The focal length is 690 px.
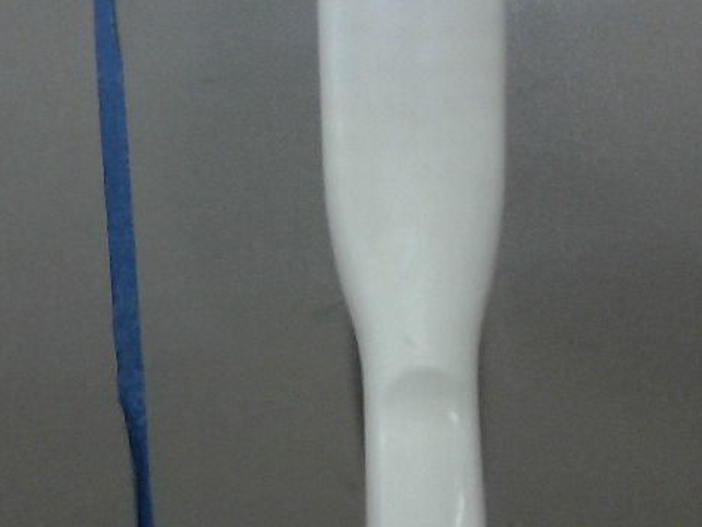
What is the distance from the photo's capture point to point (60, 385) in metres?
0.245

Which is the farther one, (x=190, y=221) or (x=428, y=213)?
(x=190, y=221)

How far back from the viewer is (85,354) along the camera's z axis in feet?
0.803

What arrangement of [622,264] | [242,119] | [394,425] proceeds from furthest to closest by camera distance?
[242,119], [622,264], [394,425]

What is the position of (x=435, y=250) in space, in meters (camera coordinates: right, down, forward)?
(0.017, -0.003, 0.140)

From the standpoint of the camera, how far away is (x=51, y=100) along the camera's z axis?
0.252 m

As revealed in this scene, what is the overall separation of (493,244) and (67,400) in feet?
0.560

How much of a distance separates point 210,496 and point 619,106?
189 millimetres

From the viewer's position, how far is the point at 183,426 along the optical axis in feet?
0.780

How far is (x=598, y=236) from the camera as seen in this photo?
0.726 ft

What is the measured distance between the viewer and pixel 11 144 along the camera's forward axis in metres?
0.254

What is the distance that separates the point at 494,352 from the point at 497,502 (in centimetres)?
4.8

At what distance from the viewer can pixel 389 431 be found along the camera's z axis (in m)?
0.138

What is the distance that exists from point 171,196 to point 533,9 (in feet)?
0.456

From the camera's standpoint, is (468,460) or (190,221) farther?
(190,221)

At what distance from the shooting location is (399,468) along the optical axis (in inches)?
5.36

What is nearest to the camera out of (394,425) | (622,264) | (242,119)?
(394,425)

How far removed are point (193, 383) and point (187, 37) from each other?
0.122 meters

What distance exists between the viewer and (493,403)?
0.730ft

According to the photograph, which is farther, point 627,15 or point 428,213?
point 627,15

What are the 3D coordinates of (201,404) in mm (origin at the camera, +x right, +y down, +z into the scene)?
(-52, 49, 237)

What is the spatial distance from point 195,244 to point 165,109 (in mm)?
50

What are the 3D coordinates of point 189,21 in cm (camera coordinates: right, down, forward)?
(-5.7, -8.6, 24.6)
